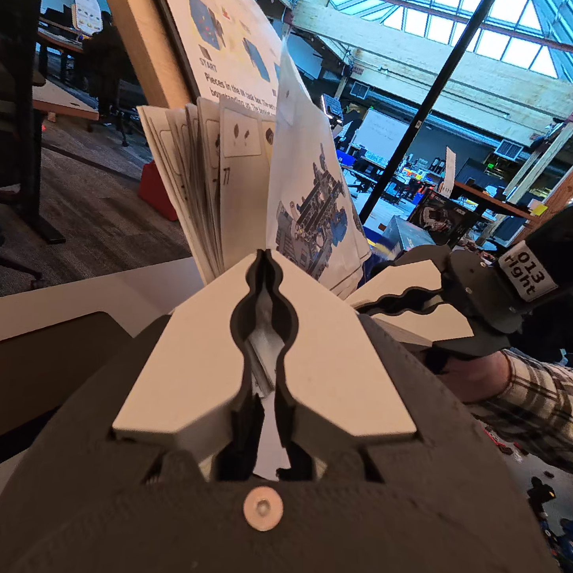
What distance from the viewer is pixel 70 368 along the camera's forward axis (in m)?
0.29

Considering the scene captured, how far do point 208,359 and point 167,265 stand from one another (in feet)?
1.54

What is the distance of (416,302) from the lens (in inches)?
9.46

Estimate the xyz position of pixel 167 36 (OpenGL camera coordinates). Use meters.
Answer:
(-0.053, 0.109, -0.135)

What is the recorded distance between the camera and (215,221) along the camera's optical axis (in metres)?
0.13

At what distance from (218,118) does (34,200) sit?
1973 millimetres

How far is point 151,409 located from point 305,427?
3.3cm

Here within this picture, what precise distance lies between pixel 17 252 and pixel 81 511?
5.995 feet

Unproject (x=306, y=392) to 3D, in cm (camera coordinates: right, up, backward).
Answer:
(0.4, -2.4, -7.2)

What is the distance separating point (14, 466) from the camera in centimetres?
21.5

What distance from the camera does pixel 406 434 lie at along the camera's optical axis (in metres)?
0.07

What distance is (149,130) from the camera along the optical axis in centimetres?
11.4

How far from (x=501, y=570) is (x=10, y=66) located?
4.065 ft

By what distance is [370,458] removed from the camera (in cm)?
6.1

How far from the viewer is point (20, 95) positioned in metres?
0.86

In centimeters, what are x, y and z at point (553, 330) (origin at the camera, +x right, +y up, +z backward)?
(149.8, -25.3, -191.9)

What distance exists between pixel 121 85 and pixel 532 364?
4090 millimetres

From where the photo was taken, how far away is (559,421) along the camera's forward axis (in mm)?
304
